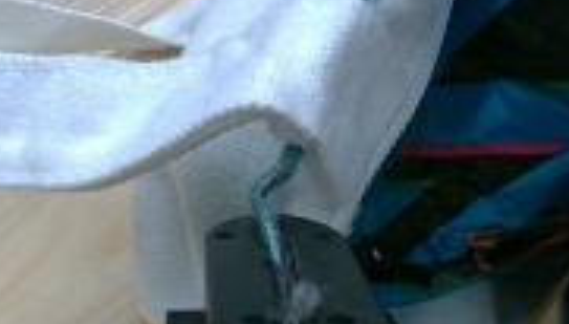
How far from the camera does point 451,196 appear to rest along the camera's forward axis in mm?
149

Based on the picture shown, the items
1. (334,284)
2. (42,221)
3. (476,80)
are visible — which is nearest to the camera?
(334,284)

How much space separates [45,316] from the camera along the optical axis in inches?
7.24

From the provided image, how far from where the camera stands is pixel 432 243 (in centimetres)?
15.6

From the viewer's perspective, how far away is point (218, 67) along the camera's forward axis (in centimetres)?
9.4

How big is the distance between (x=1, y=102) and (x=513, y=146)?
3.73 inches

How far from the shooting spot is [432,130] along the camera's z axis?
144mm

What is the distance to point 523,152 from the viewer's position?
138 mm

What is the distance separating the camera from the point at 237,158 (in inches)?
4.62

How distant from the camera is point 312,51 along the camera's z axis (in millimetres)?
91

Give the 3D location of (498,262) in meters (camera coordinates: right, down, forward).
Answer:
(0.048, 0.023, 0.160)

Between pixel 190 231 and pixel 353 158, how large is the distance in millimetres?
40

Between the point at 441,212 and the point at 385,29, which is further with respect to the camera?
the point at 441,212

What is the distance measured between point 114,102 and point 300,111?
2.6 cm

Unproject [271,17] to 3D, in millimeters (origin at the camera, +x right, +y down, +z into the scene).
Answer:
(-2, -19, 95)

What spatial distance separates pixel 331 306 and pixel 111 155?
37 millimetres

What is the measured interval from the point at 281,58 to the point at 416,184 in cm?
6.9

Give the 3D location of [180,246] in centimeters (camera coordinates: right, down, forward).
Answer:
(-2.2, 1.8, 13.8)

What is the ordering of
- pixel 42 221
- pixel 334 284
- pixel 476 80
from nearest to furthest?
pixel 334 284 < pixel 476 80 < pixel 42 221

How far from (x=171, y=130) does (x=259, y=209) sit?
0.95 inches

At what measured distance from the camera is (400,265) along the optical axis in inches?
6.43

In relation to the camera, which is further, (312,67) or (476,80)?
(476,80)
